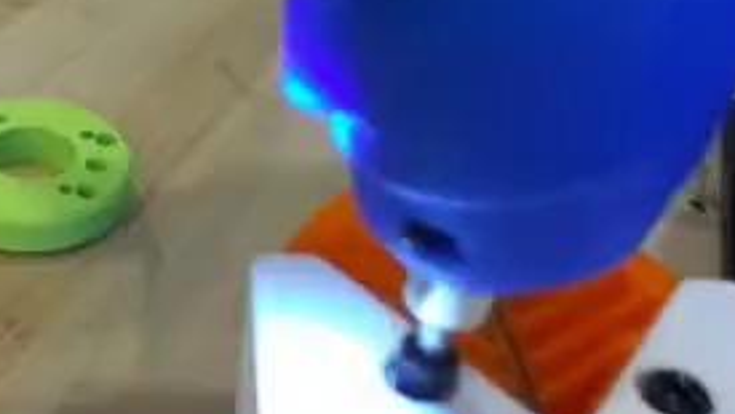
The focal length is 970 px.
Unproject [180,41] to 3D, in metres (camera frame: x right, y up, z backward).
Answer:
(-0.085, 0.076, -0.434)

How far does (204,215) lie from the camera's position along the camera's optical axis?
1.157 ft

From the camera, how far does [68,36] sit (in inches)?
16.34

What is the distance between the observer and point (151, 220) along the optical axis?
0.342 metres

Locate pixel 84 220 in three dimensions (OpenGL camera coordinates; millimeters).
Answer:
(-95, -5, -320)

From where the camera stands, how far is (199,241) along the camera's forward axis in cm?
34.1

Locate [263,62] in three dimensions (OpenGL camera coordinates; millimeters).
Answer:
(-48, 66, -438)

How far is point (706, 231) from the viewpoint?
43.9 cm

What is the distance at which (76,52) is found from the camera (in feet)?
1.338

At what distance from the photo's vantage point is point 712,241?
1.427 ft

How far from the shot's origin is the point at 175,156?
14.68 inches

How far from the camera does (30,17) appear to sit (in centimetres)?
41.8
